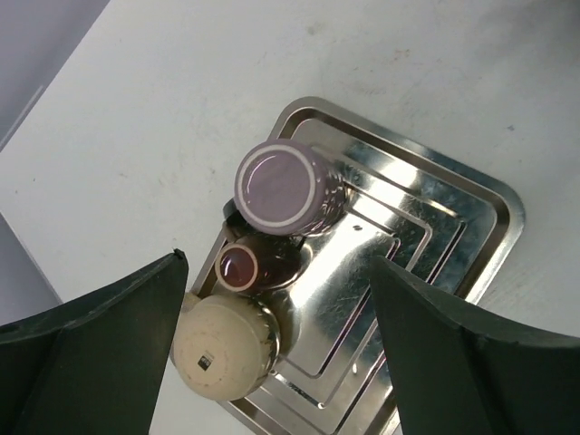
Q1. I need to know if pixel column 468, row 294 is closer than 20 cm to the camera.
(A) No
(B) Yes
A1. A

Q2. I need to know if pixel column 30, row 17 is closer than 20 cm to the camera.
(A) Yes
(B) No
A2. B

Q3. I need to know if pixel column 367, row 280 is closer than 90 cm to the camera.
(A) No
(B) Yes
A3. B

Q4. I need to know if pixel column 478, row 343 is closer than 8.8 cm to the camera.
(A) Yes
(B) No
A4. A

Q5. I need to know if pixel column 556, row 122 is closer than 70 cm to the camera.
(A) No
(B) Yes
A5. B

Q6. I need to know if pixel column 58, row 352 is closer than 12 cm to the camera.
(A) Yes
(B) No
A6. A

Q7. is the camera less than 83 cm away from pixel column 270, row 95
(A) No
(B) Yes
A7. B

